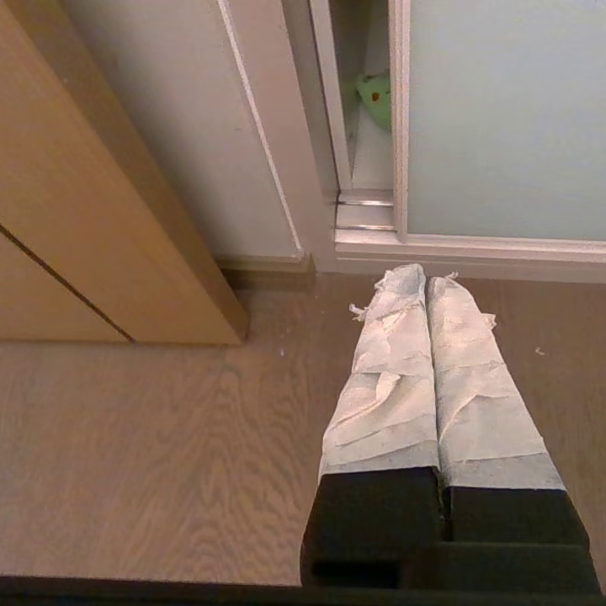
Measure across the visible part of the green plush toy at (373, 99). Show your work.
True size ~ 6.4 cm
Edge pixels: (372, 74), (374, 122)
Size in the image = sqrt((374 - 372)**2 + (122 - 74)**2) = 48 px
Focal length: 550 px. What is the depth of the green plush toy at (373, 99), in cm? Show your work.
Distance = focal length * true size / size in the image = 550 * 6.4 / 48 = 73.3 cm
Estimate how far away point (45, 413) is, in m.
0.745
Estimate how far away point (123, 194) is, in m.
0.452
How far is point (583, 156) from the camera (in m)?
0.589
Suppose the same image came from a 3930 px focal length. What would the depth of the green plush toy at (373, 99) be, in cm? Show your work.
Distance = focal length * true size / size in the image = 3930 * 6.4 / 48 = 524.0 cm
